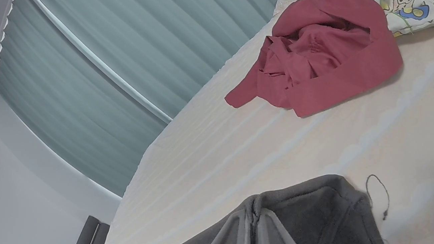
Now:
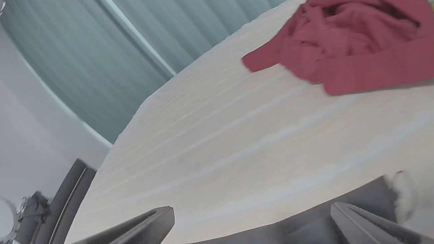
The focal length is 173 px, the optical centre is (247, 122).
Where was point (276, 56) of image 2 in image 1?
[254, 89]
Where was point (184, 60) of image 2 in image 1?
[178, 104]
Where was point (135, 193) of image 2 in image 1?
[149, 240]
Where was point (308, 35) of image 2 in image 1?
[275, 67]
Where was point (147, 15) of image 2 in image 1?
[135, 68]
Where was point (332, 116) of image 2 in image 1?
[307, 137]
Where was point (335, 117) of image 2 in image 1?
[310, 137]
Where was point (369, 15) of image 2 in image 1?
[323, 35]
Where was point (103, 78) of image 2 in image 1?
[103, 133]
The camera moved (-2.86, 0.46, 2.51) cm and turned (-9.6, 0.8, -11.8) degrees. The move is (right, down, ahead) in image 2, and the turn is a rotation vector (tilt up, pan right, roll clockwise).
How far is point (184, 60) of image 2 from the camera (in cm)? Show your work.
Match in image 1: (178, 104)
Lens distortion: too large to triangulate
Depth ≈ 146.6 cm
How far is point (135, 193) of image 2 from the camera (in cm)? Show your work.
Match in image 1: (149, 240)
Lens distortion: too large to triangulate
Depth ≈ 34.9 cm
